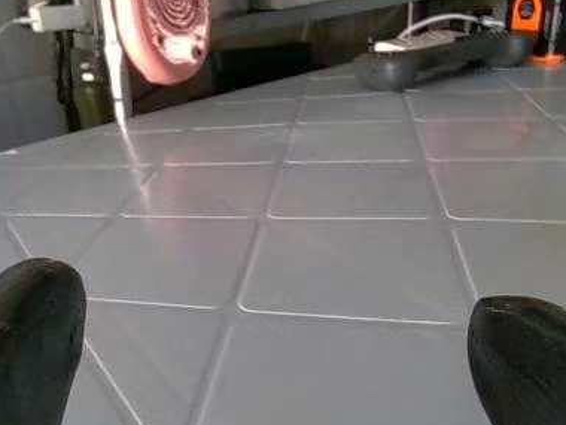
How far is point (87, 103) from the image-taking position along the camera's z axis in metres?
0.83

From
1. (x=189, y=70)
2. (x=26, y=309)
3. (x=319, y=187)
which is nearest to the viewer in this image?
(x=26, y=309)

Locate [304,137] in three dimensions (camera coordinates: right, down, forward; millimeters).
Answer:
(18, -66, 547)

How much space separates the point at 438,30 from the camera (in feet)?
2.82

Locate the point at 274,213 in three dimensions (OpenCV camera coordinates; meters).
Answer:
(-0.006, 0.001, 0.390)

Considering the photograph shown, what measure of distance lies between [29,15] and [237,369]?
69.0 cm

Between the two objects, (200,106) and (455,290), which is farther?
(200,106)

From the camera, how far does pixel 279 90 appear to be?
0.75 metres

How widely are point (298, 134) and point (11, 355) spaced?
1.639 feet

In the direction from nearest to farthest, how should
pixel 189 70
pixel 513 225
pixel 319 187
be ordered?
pixel 513 225
pixel 319 187
pixel 189 70

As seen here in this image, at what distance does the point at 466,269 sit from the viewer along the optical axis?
29.6 centimetres

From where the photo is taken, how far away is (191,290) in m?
0.30

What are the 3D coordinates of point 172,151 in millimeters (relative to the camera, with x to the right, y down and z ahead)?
(-103, -56, 556)

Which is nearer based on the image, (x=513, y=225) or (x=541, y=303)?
(x=541, y=303)

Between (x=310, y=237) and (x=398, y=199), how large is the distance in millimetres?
73

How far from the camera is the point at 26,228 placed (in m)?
0.41

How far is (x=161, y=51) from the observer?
63.9 cm

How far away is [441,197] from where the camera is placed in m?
0.38

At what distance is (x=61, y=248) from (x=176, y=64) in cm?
33.5

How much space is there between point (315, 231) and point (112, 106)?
1.501ft

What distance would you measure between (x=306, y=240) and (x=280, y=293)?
0.06 metres

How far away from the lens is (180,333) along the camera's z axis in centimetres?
26.7

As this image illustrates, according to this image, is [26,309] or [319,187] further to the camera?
[319,187]
